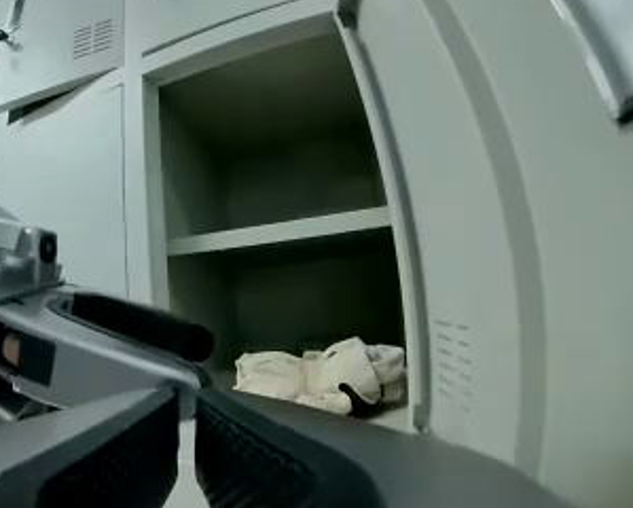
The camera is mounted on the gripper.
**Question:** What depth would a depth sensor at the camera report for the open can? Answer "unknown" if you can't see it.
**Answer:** unknown

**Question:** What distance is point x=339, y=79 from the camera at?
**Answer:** 44 cm

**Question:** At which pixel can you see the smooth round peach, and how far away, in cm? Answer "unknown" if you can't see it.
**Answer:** unknown

